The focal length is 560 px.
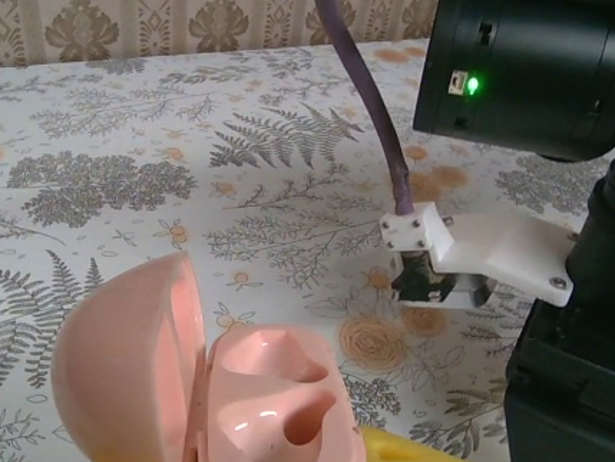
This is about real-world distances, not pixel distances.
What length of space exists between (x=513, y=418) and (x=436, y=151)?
32.6 cm

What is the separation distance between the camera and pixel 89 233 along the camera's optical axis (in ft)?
1.161

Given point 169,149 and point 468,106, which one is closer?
point 468,106

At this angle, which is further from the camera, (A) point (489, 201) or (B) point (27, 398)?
(A) point (489, 201)

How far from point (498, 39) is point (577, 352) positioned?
107mm

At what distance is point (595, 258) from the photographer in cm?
20.7

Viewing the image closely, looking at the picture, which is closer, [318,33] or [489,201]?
[489,201]

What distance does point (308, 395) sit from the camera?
7.8cm

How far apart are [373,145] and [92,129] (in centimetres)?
23.9

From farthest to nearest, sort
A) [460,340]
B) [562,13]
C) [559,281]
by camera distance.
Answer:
1. [460,340]
2. [559,281]
3. [562,13]

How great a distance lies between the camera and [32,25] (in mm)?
498

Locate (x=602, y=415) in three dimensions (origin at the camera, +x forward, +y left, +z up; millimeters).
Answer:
(210, -109, -68)

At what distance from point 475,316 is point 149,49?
417 millimetres

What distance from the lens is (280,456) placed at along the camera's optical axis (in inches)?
2.85

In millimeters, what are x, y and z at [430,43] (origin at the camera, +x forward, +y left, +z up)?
(171, -37, 56)

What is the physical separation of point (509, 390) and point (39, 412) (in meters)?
0.211

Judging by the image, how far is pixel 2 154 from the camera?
1.314 feet

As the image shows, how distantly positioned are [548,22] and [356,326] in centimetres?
20.8

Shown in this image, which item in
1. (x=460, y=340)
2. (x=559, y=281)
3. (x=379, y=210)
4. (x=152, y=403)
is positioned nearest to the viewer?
(x=152, y=403)

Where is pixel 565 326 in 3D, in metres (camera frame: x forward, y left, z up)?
(0.205, -0.092, -0.034)

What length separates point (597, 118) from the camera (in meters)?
0.170

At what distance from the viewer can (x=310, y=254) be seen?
0.375 meters

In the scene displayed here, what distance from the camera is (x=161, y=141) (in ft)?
1.476
